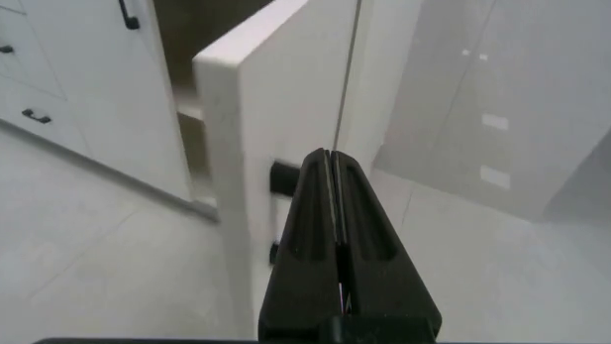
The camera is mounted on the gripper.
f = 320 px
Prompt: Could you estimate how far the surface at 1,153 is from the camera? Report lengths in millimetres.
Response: about 1249 mm

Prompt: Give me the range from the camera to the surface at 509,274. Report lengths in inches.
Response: about 38.9 in

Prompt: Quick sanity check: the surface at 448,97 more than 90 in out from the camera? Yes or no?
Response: no

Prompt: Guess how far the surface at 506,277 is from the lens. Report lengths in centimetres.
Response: about 98.1 cm

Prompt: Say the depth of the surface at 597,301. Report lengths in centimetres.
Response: about 94.1 cm

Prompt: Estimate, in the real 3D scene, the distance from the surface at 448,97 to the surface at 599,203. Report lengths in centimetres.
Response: about 87.1 cm

